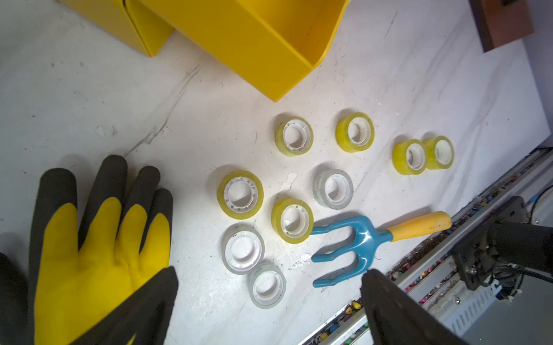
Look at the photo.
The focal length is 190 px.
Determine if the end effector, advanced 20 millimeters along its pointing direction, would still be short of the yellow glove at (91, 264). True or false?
True.
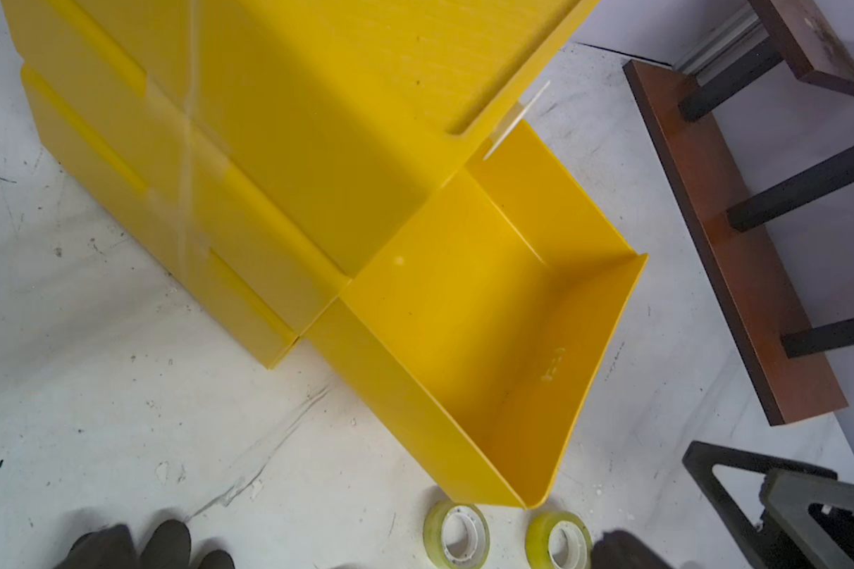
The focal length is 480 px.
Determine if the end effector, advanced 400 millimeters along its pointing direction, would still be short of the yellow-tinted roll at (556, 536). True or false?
False.
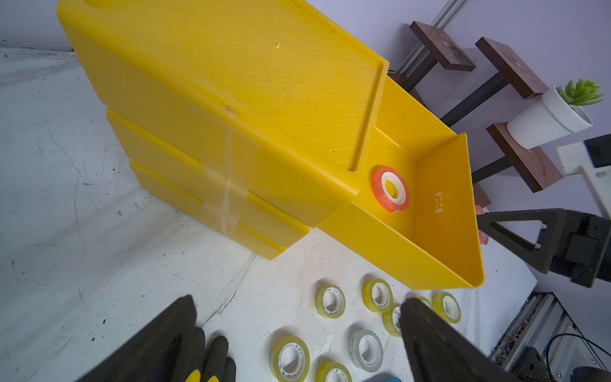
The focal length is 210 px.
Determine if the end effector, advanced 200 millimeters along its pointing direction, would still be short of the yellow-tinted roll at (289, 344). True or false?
False.
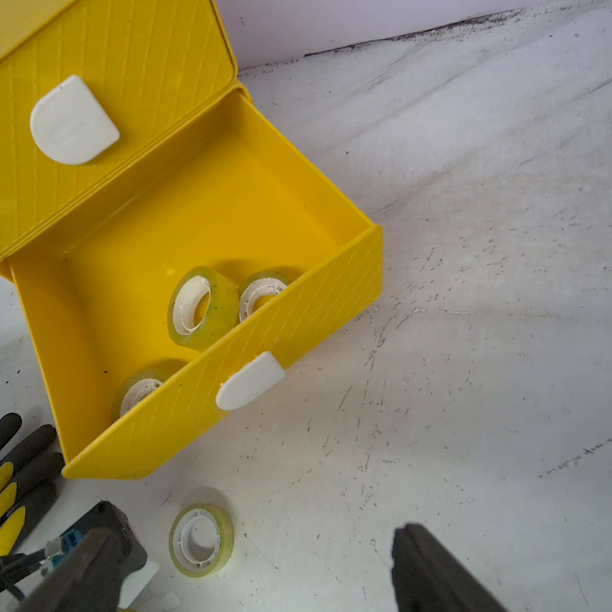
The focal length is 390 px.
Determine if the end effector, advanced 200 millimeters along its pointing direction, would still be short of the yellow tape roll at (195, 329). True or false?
False.
